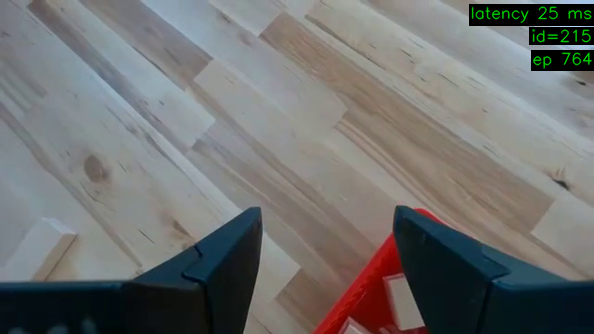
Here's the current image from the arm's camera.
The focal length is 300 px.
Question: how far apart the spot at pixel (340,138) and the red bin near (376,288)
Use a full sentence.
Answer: Between the spot at pixel (340,138) and the red bin near (376,288), the distance is 12.1cm.

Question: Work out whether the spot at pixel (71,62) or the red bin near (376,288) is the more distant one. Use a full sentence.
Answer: Between the spot at pixel (71,62) and the red bin near (376,288), the more distant from the lens is the spot at pixel (71,62).

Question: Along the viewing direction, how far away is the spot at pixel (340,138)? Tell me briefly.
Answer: The depth at the spot at pixel (340,138) is 25.9cm.

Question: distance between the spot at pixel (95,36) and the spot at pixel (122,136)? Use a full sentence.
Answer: The actual distance between the spot at pixel (95,36) and the spot at pixel (122,136) is close to 12.8cm.

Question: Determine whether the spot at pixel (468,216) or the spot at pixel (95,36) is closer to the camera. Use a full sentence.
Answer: The nearer to the camera, of the spot at pixel (468,216) and the spot at pixel (95,36), is the spot at pixel (468,216).

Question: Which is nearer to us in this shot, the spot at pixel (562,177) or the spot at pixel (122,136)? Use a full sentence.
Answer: Between the spot at pixel (562,177) and the spot at pixel (122,136), the lens is nearest to the spot at pixel (562,177).

